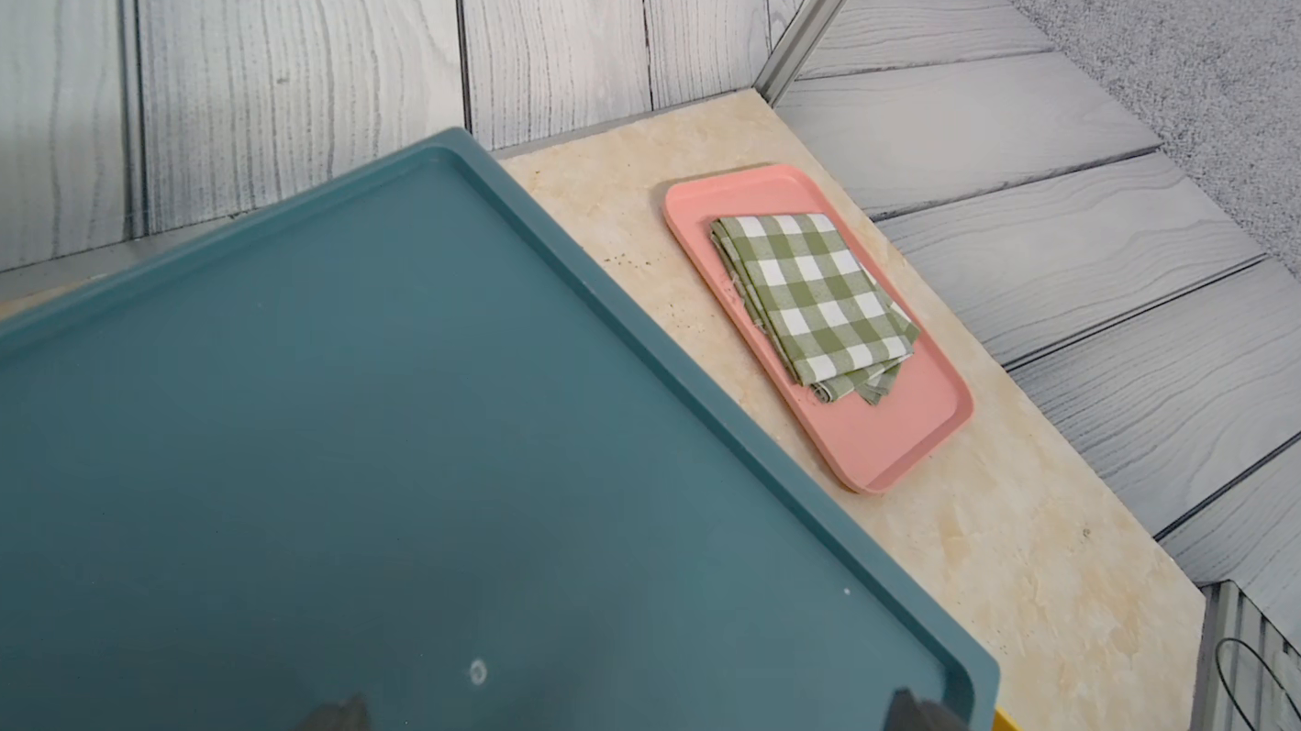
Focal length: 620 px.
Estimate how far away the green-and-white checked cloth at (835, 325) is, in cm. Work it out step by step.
Physical span ≈ 19.1 cm
Edges: (746, 217), (888, 390)
Span in the image = sqrt((888 - 746)^2 + (390 - 217)^2) = 224 px
Depth = focal length * physical span / span in the image = 620 * 19.1 / 224 = 52.9 cm
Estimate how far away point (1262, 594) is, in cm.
62.8
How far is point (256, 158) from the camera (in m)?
0.367
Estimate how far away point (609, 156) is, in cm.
55.1
